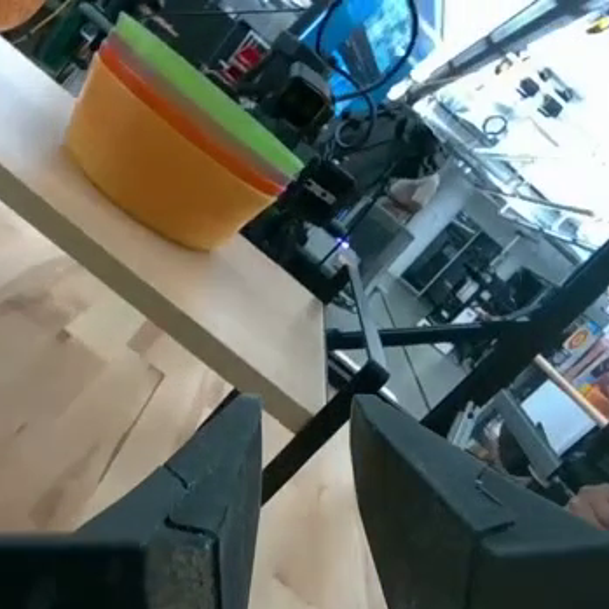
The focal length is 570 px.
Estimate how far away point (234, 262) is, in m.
0.318
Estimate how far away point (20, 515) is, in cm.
28.1
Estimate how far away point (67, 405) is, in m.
0.372
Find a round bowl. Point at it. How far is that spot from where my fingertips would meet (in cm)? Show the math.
Where the fingertips would meet: pixel (308, 419), depth ≈ 11.0 cm
Round bowl: pixel (213, 142), depth ≈ 25.0 cm
Ahead = object depth − fingertip depth = 25.0 − 11.0 = 14.0 cm
Right of the fingertips ≈ -2.9 cm
Down from the fingertips ≈ -9.8 cm
Total distance = √(ahead² + right² + down²) = √(14.0² + (-2.9)² + (-9.8)²) = 17.3 cm
